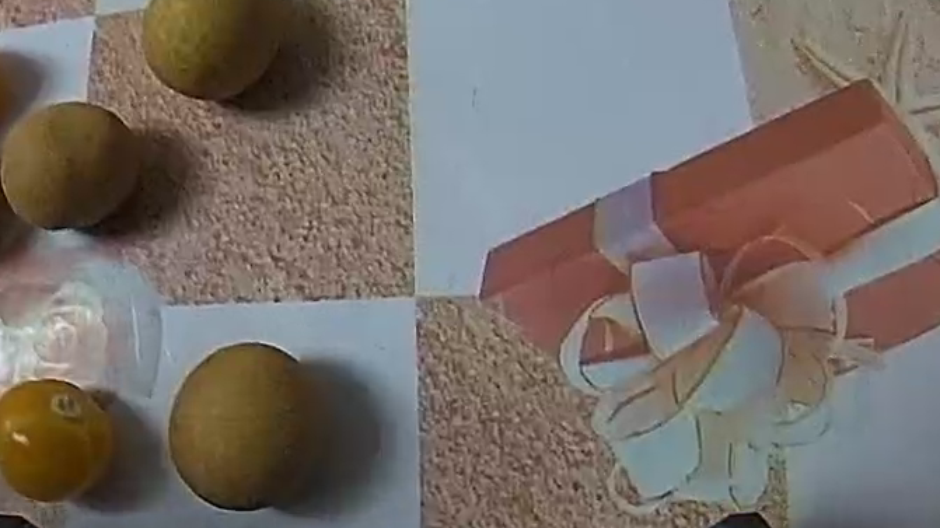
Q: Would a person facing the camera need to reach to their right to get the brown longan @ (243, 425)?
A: yes
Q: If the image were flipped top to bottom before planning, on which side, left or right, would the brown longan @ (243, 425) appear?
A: left
